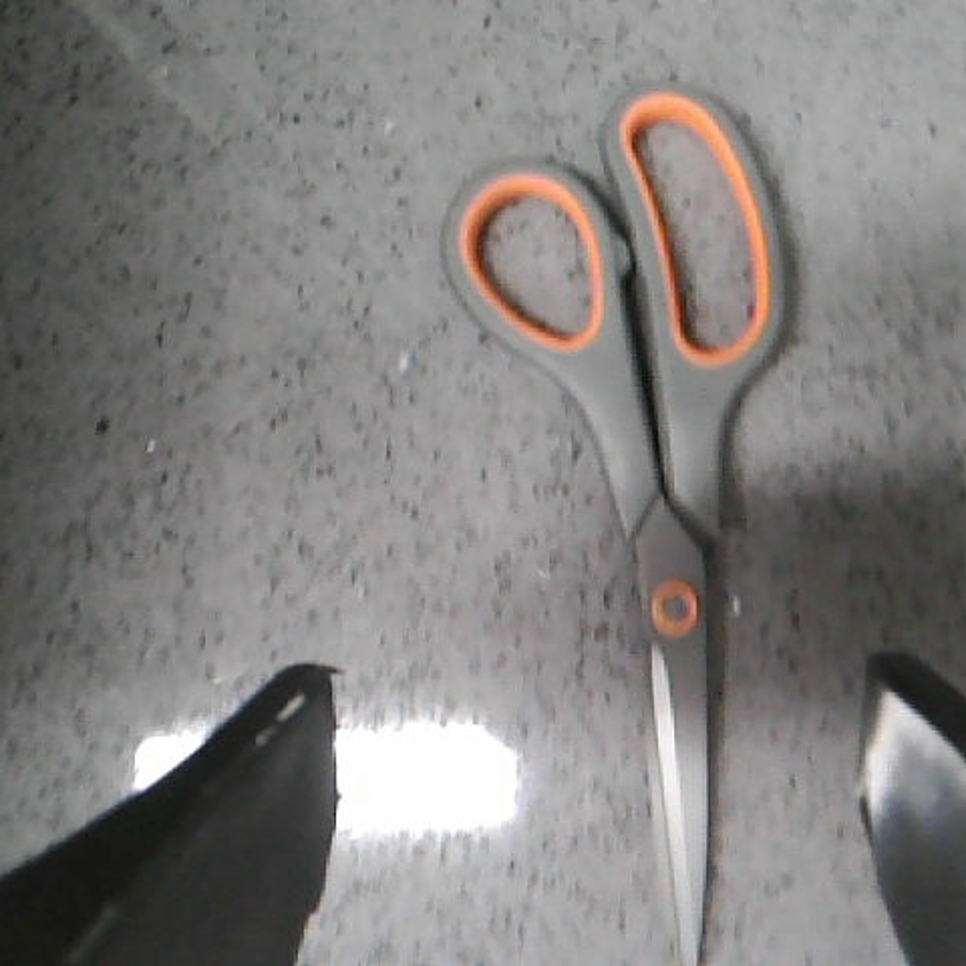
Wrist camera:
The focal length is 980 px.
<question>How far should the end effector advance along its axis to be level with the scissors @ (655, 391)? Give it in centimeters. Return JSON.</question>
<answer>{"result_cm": 12.2}</answer>
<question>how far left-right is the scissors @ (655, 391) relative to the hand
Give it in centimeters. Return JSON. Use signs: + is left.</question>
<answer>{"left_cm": -1.4}</answer>
